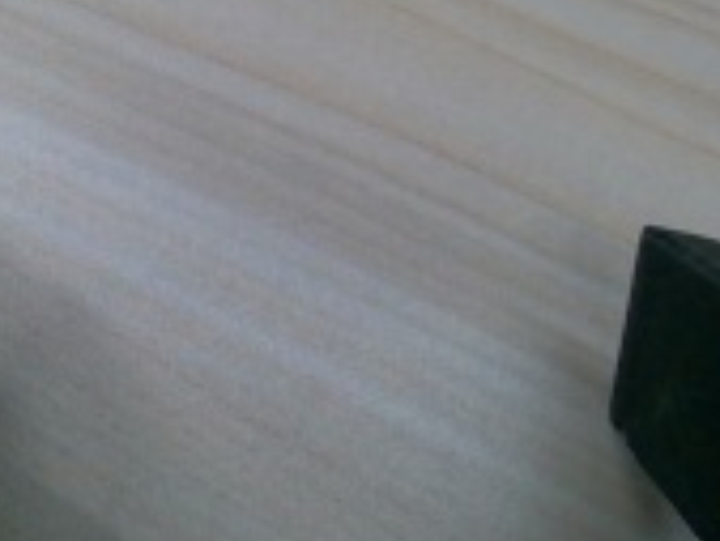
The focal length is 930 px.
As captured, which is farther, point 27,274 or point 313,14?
point 313,14

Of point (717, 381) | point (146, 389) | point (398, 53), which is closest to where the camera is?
point (717, 381)

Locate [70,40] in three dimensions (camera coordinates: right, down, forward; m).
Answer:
(-0.040, -0.032, 0.124)

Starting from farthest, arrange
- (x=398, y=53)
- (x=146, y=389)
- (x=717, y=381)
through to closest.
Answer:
(x=398, y=53)
(x=146, y=389)
(x=717, y=381)

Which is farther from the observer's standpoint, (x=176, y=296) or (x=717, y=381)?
(x=176, y=296)

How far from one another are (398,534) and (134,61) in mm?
70

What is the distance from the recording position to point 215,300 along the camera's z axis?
0.362ft

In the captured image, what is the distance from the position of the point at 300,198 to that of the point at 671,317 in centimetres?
4.8

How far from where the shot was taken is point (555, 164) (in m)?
0.127

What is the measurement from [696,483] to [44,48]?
0.094 meters

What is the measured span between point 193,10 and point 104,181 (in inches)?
1.21

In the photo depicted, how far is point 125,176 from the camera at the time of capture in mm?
116

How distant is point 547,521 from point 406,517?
0.015m

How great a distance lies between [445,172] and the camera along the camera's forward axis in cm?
12.3

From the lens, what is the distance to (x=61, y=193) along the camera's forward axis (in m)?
0.113

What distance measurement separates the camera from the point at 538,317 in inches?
4.58

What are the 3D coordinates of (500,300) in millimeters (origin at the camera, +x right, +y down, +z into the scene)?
(16, 3, 116)

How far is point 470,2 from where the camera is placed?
13.7cm

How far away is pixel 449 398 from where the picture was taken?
110mm

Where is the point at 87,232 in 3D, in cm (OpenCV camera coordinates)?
(-3.4, -0.5, 11.1)

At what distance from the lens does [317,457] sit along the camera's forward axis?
0.342ft
